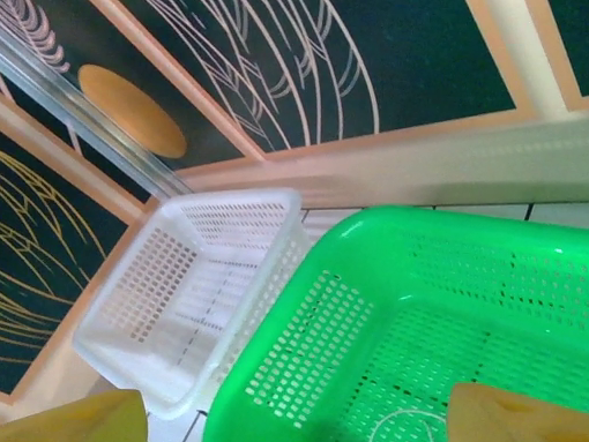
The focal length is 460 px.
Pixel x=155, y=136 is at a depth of 687 mm.
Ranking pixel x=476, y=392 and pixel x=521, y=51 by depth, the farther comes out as pixel x=521, y=51.
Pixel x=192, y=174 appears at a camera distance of 746 mm.
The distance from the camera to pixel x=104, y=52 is 552 mm.
